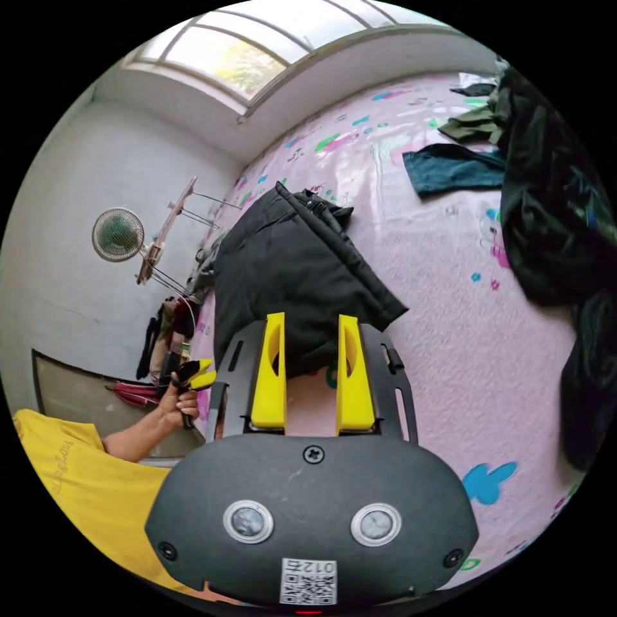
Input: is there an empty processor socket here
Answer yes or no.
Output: no
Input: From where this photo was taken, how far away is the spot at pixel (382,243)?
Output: 31.0cm
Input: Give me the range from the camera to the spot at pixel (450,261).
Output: 22.0cm
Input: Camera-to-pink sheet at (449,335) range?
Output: 20.1cm
